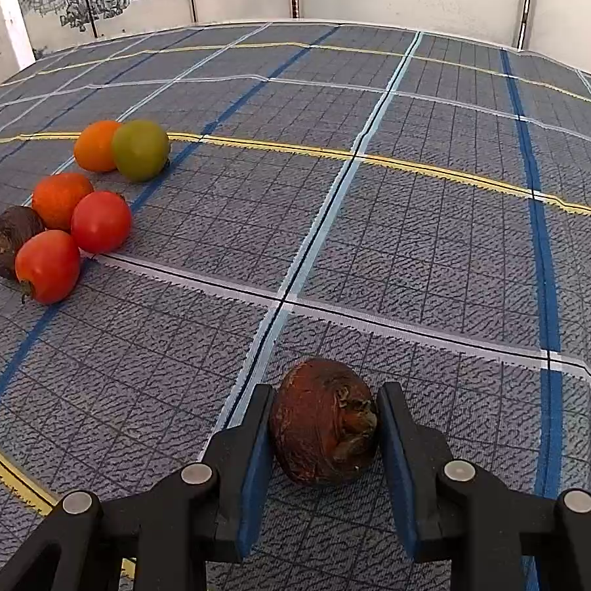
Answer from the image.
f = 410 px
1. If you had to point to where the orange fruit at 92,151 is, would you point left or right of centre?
left
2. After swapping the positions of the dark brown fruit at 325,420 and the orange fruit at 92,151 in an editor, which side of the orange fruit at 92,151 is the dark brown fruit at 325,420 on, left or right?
left
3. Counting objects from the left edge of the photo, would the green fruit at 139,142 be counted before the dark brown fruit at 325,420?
yes
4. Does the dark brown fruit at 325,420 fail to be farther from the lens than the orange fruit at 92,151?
yes
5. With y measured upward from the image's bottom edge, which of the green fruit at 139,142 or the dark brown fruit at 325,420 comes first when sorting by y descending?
the green fruit
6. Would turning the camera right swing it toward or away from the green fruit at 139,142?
away from
